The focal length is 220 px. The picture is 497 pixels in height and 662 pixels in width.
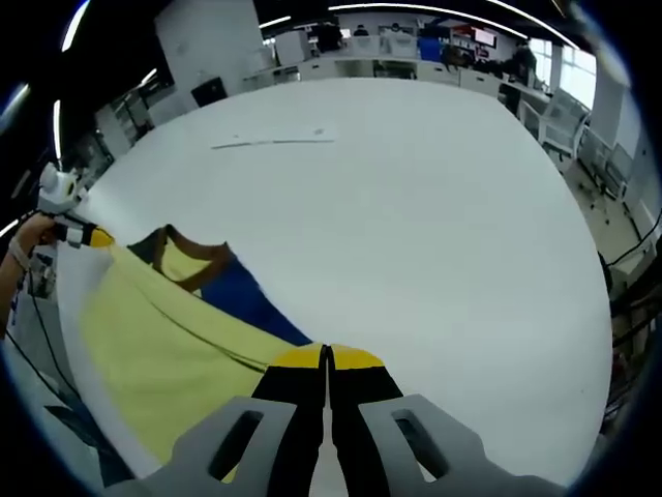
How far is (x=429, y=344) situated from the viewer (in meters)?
0.13

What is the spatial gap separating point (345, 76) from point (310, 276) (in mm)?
2499

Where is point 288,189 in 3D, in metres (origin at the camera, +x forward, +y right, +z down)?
(0.258, -0.048, -0.071)

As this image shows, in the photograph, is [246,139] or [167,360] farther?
[246,139]

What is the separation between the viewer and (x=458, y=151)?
0.27 metres

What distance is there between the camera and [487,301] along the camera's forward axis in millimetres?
139

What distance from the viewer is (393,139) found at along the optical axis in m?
0.30

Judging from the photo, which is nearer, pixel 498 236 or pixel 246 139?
pixel 498 236

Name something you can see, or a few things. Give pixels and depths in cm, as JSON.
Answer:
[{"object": "strip", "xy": [274, 139], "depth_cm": 36.4}, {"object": "blue panel", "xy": [248, 300], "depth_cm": 17.0}]

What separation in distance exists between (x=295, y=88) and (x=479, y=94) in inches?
27.34

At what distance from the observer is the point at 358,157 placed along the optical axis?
0.28 meters

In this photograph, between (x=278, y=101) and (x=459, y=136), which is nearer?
(x=459, y=136)

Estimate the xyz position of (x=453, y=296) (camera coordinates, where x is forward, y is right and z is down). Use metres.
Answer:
(0.149, 0.099, 0.038)

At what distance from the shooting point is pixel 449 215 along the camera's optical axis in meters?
0.20

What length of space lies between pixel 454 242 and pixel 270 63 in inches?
105.28

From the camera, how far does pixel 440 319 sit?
0.462ft

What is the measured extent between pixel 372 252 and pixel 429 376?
112 mm

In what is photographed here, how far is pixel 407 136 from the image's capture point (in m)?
0.31
